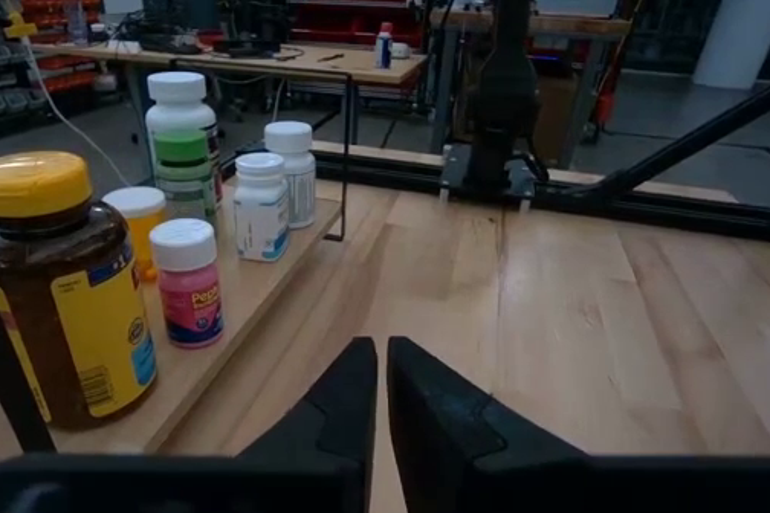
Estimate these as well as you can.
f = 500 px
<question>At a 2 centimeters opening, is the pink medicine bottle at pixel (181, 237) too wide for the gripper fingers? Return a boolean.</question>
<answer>true</answer>
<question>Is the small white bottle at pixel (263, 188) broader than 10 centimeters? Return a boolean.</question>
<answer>false</answer>
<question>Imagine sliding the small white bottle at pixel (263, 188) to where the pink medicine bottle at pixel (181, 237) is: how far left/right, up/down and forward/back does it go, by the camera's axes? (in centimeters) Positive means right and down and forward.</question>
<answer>(-3.2, +4.8, -10.5)</answer>
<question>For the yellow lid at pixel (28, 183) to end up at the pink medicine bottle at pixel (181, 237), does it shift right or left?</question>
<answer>right</answer>
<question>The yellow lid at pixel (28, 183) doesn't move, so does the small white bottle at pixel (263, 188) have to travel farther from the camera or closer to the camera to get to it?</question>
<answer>closer</answer>
